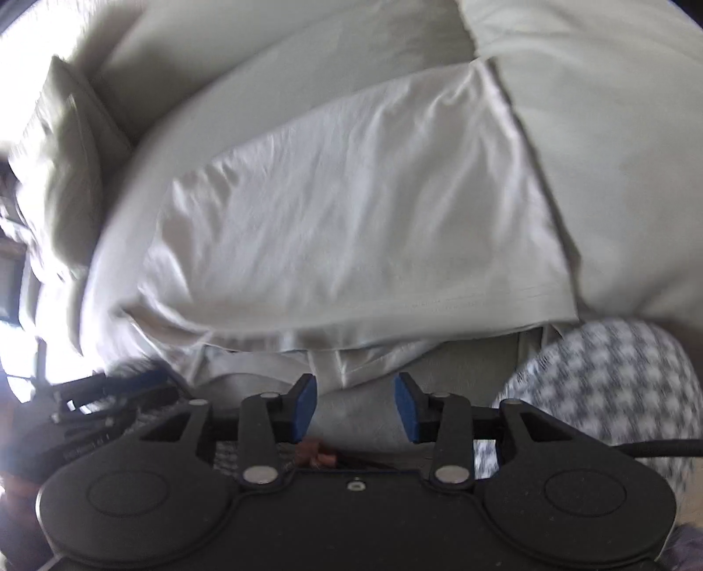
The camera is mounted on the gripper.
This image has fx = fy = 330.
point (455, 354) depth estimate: 7.8in.
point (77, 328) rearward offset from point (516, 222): 13.7in.
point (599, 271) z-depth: 5.5in.
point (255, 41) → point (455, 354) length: 24.7in.
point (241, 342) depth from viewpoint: 9.6in.
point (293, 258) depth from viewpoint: 9.5in.
